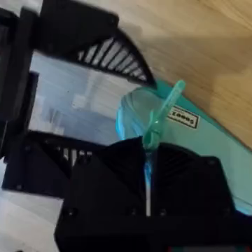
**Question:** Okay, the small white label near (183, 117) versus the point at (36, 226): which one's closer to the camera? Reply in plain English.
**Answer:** In this photo, of the small white label near (183, 117) and the point at (36, 226), the one closer to the camera is the small white label near (183, 117).

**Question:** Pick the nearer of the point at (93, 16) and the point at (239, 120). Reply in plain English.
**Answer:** In this photo, of the point at (93, 16) and the point at (239, 120), the one closer to the camera is the point at (93, 16).

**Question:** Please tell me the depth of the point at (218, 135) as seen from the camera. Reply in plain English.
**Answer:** The z-distance from the camera to the point at (218, 135) is 235 millimetres.

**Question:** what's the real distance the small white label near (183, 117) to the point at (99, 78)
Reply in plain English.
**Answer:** The segment joining the small white label near (183, 117) and the point at (99, 78) has a length of 114 millimetres.

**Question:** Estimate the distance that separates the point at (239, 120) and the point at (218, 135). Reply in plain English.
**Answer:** The distance from the point at (239, 120) to the point at (218, 135) is 69 millimetres.

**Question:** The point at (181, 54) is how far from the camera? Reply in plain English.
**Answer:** From where the picture was taken, the point at (181, 54) is about 281 millimetres away.

